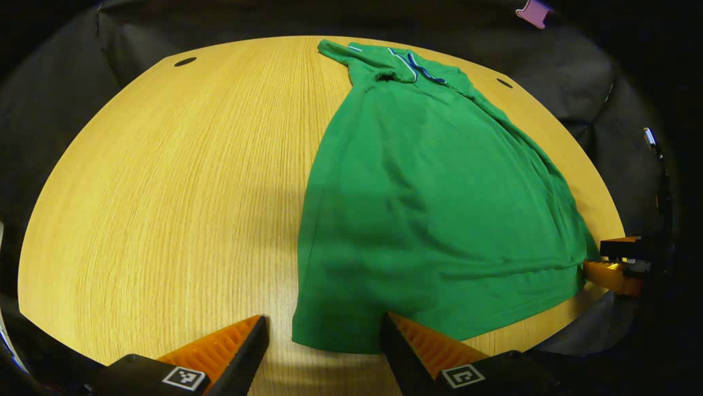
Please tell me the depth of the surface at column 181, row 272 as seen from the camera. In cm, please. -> Roughly 11.4 cm.
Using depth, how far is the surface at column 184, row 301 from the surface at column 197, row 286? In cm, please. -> Just about 1.8 cm.
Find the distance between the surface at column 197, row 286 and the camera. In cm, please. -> About 11.3 cm.
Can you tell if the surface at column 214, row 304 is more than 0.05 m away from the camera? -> yes
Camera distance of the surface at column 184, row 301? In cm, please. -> That's 10.4 cm.
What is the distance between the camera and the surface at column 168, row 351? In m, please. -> The depth is 0.076 m.
